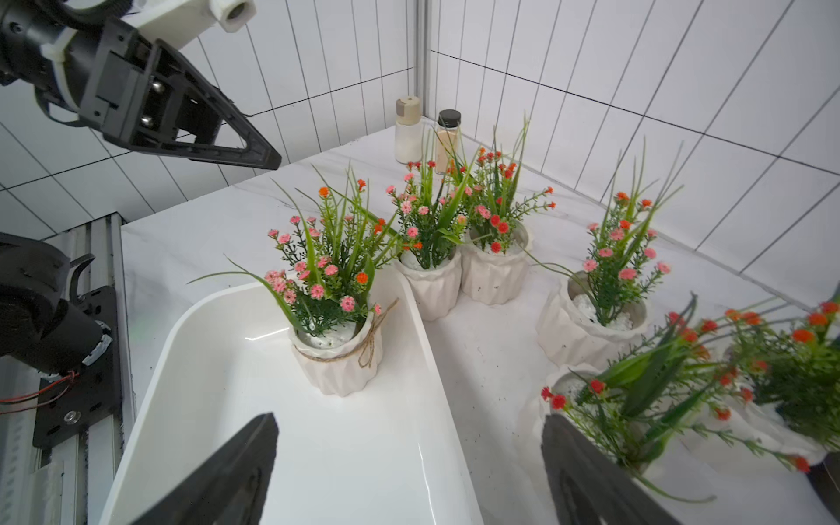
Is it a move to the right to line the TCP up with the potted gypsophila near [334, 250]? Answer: no
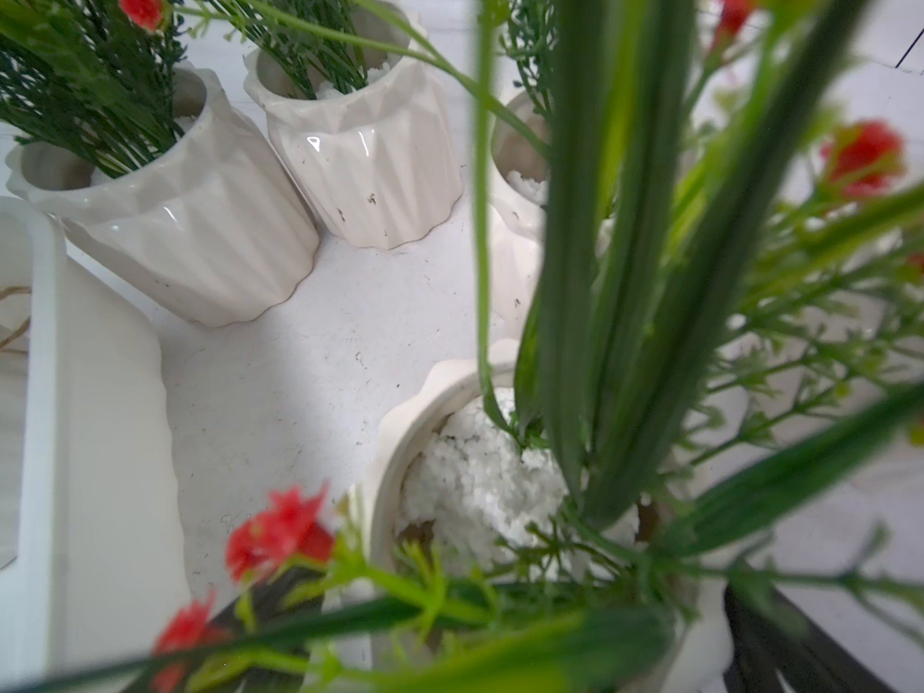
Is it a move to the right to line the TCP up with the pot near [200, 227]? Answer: no
